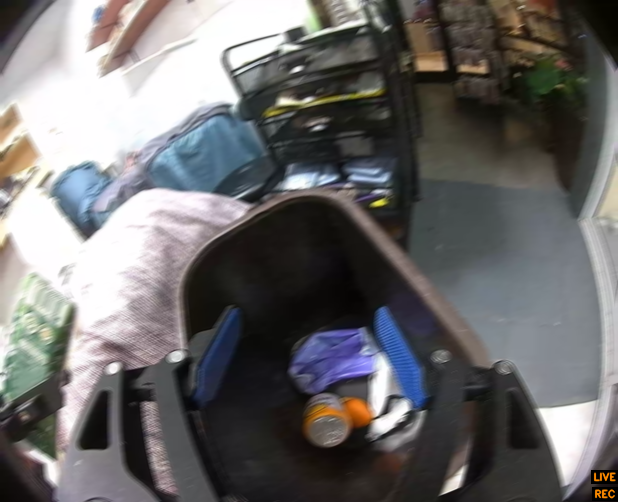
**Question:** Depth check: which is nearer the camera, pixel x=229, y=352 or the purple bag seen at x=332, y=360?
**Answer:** pixel x=229, y=352

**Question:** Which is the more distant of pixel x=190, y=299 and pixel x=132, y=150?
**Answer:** pixel x=132, y=150

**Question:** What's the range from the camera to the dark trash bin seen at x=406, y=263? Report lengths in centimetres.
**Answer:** 17.0 cm

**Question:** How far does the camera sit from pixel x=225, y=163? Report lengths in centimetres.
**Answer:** 95.3 cm

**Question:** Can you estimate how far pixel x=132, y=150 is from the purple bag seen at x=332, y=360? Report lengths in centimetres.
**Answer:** 259.7 cm

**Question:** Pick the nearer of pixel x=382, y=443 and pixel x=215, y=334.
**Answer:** pixel x=215, y=334

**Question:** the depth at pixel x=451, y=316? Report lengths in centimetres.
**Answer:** 13.3 cm

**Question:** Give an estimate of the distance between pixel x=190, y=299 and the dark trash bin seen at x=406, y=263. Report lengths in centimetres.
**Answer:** 21.3 cm

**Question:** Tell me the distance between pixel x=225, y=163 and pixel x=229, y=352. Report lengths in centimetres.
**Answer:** 101.7 cm

